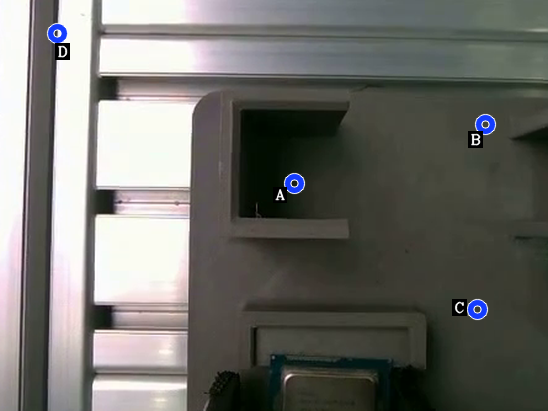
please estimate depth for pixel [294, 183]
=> 164 mm
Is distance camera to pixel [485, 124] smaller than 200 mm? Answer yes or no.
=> yes
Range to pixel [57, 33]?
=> 174 mm
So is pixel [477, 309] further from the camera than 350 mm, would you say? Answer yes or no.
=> no
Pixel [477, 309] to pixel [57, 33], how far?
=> 175 mm
